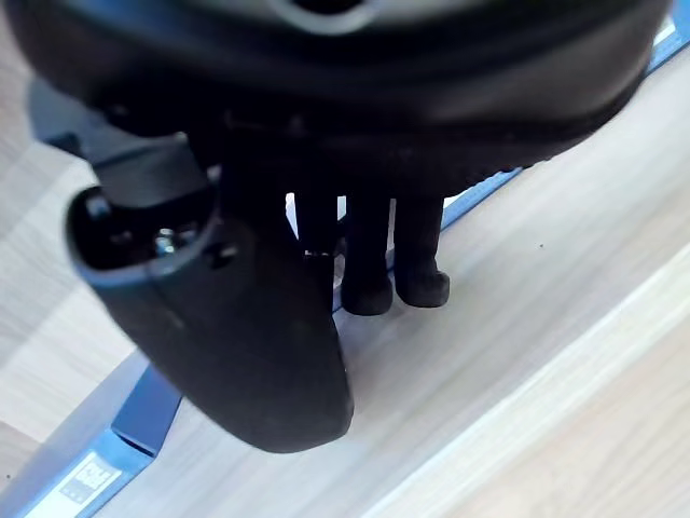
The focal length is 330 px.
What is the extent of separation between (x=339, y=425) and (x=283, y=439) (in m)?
0.015

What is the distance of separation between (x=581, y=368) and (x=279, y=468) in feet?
0.310

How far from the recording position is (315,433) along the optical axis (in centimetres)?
8.4

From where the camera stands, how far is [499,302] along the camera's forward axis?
3.27 inches

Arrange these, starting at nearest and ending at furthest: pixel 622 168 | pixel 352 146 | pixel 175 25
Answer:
pixel 175 25 → pixel 352 146 → pixel 622 168

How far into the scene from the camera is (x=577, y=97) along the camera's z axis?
0.185 feet

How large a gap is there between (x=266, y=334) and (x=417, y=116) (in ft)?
0.160

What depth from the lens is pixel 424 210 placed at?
0.117m

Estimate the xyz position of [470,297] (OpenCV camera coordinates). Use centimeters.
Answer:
(4.2, 1.2, 11.5)

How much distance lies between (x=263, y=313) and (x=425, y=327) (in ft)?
0.235

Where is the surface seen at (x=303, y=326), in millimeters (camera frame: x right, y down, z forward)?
(-10, 14, 71)

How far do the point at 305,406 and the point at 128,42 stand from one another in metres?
0.075

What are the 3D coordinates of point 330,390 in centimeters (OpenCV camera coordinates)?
(-0.5, 3.2, 8.1)

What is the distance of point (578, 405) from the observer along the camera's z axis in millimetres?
55

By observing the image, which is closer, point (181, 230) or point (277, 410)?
point (181, 230)

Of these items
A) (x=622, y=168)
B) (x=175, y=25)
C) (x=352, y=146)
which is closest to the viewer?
(x=175, y=25)

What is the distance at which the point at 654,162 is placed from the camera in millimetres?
91

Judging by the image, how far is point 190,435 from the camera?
179 mm

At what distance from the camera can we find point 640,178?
0.321 ft

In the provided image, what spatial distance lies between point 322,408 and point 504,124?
0.244 ft

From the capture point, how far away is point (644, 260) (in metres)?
0.061

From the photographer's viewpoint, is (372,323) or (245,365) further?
(372,323)

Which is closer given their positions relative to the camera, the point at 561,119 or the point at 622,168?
the point at 561,119
